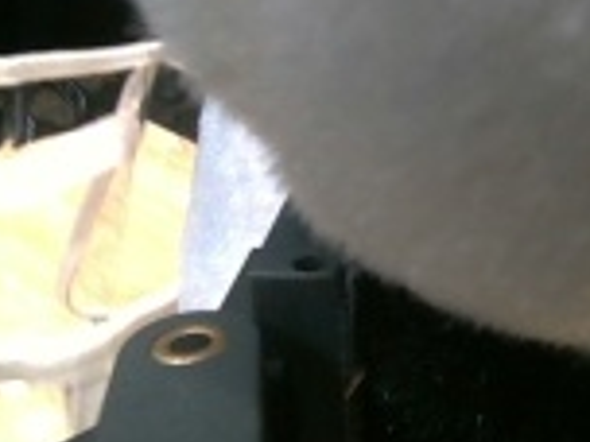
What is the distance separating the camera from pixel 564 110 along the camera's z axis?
0.05 m

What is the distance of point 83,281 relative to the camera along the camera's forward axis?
20.64 inches

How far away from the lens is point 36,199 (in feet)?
1.52

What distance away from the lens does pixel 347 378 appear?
7.9cm

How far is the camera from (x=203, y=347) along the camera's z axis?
0.08 metres

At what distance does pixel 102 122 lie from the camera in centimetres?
47.0

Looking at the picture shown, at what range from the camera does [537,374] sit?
7.3 cm

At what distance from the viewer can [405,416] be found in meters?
0.08

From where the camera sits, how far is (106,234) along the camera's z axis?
519 mm
